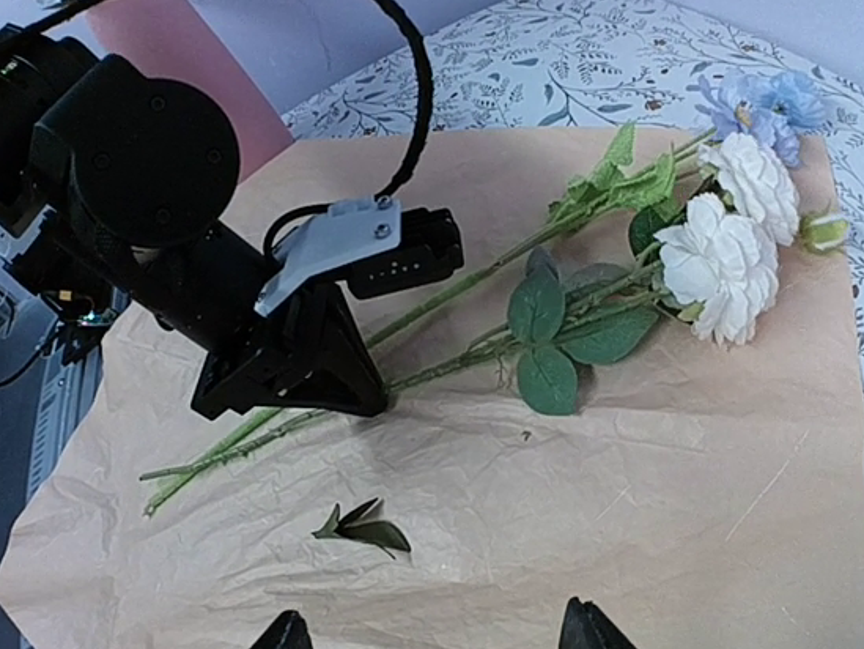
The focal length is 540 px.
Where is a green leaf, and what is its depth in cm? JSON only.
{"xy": [545, 374], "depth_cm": 27.6}
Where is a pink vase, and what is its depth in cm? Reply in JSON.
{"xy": [150, 24], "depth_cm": 38.9}
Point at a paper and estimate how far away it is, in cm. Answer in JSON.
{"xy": [699, 504], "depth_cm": 21.4}
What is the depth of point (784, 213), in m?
0.239
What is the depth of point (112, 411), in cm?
40.0
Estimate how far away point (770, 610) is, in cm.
14.9
